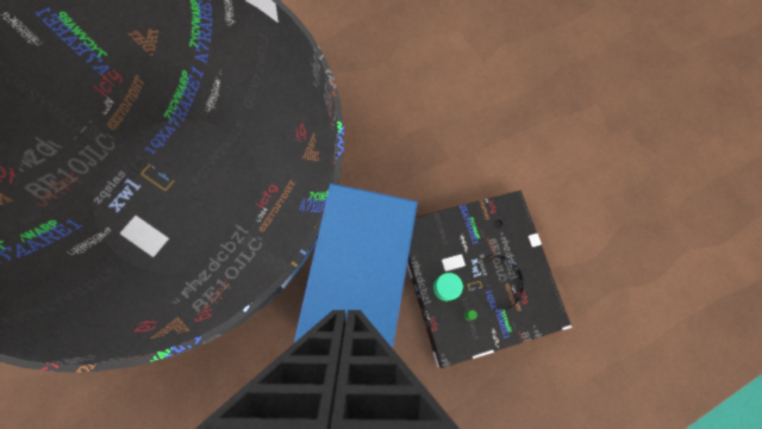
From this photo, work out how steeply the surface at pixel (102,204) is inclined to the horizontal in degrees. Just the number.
0
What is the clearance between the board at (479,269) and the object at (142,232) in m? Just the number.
0.06
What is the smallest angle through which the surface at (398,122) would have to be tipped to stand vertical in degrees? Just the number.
90
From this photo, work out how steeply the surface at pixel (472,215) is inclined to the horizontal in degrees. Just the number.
0
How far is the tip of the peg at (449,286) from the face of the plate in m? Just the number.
0.01
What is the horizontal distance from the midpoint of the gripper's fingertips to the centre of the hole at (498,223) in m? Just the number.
0.13
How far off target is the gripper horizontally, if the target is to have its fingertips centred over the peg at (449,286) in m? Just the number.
0.08
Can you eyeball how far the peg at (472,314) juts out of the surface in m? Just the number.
0.01
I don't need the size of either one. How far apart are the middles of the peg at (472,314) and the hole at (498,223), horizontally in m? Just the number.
0.07
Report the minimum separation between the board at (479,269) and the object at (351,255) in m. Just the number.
0.02
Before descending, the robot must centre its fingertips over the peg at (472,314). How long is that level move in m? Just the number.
0.09
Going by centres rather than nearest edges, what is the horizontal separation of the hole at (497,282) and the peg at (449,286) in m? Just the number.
0.04
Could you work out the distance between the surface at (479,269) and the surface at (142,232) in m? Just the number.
0.23
